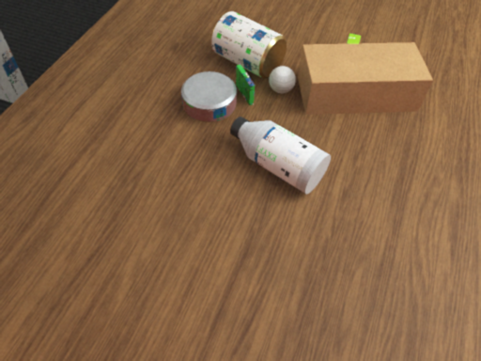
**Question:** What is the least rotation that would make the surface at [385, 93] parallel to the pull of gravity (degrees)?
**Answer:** 0 deg.

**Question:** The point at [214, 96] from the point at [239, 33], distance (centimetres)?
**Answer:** 12.3 cm.

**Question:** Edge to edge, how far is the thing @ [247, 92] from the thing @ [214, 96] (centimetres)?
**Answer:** 1.5 cm.

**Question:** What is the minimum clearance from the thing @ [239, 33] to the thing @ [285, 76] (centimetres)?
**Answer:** 1.0 cm.

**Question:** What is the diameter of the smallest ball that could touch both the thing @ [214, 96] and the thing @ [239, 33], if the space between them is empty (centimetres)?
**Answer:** 4.3 cm.

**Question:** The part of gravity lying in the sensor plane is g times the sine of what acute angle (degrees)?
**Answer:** 37 deg.

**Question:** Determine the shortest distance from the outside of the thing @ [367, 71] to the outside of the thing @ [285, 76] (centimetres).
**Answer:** 1.1 cm.

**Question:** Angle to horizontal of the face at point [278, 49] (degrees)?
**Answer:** 90 deg.

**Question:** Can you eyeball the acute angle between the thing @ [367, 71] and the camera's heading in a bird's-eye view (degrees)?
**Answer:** 85 deg.

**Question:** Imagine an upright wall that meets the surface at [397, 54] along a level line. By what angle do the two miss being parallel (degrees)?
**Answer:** 90 deg.

